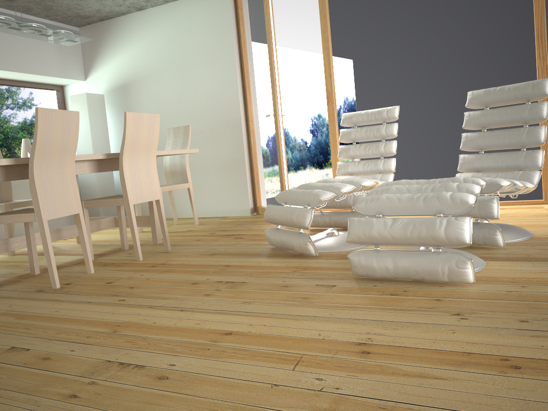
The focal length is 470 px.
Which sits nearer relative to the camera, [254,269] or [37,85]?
[254,269]

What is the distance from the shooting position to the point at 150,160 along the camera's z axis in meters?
3.48

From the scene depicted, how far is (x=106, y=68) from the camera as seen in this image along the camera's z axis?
584cm

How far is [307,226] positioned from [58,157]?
5.03 ft

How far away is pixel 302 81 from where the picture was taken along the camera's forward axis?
27091 millimetres

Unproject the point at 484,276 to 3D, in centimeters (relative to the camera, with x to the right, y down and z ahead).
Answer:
(96, 39, 215)

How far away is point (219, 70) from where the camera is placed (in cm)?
517

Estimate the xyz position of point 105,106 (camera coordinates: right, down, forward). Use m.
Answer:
(-2.03, -1.02, 5.71)

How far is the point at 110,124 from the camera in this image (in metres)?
5.91

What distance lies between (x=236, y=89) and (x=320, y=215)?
6.52ft

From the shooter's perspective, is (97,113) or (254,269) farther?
(97,113)

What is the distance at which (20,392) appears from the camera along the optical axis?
56.0 inches

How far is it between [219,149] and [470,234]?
364 cm

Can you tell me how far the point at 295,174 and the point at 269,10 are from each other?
22.2 metres

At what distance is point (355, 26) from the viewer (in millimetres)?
4644

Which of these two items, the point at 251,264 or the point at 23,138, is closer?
the point at 251,264

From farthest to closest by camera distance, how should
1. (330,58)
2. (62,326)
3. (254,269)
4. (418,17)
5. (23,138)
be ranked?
(23,138) > (330,58) > (418,17) > (254,269) > (62,326)

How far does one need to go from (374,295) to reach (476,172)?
1618mm

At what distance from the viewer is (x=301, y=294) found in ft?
7.06

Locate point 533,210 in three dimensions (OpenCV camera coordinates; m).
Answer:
(2.11, 0.15, 3.85)

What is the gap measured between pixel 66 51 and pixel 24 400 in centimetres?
528

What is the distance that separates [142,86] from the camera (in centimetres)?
564

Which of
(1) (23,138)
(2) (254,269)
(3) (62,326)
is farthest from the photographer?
(1) (23,138)
